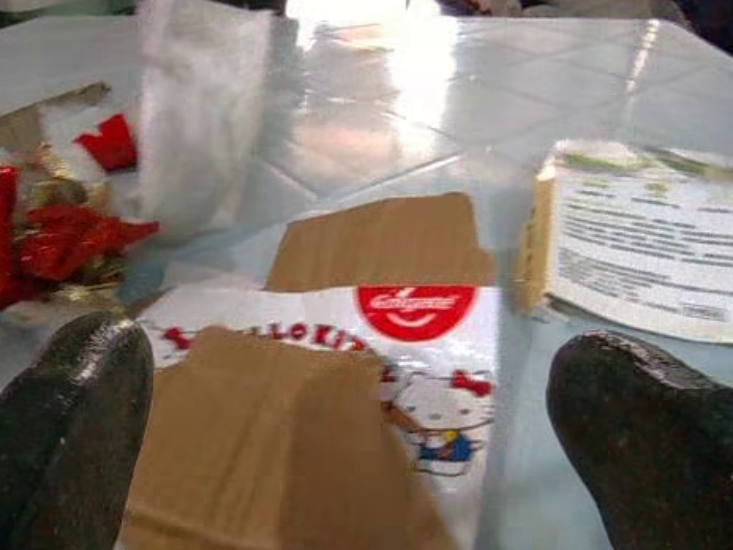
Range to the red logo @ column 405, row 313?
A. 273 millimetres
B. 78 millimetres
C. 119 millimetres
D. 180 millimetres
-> D
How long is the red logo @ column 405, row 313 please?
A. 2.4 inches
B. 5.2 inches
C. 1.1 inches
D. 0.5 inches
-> C
